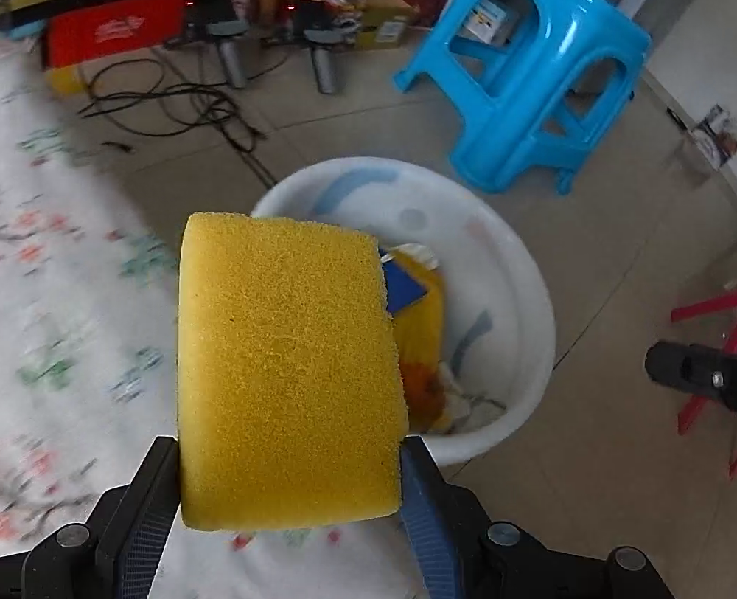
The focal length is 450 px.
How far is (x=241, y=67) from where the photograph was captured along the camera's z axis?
72.1 centimetres

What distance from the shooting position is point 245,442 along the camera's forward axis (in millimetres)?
98

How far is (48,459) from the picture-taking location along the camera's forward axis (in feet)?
0.397

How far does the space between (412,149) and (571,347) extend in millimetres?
461

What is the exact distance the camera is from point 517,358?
27.5 cm

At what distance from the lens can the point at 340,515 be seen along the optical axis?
10.1 centimetres

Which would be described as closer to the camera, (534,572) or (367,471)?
(534,572)

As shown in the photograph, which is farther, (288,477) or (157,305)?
(157,305)

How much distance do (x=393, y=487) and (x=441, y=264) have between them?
23.5 cm

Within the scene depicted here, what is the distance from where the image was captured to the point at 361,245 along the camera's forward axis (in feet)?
0.450

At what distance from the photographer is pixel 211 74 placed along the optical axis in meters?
0.707

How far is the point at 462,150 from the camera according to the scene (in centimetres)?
86.1

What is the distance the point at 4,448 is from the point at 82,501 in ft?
0.118

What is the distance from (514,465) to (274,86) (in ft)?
2.436

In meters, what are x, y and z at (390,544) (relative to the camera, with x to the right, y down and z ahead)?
(0.012, 0.095, 0.160)

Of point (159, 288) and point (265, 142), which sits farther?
point (265, 142)

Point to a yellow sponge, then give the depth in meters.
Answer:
(287,376), 0.108 meters

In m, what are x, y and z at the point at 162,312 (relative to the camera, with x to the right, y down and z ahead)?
(-0.082, 0.005, 0.167)
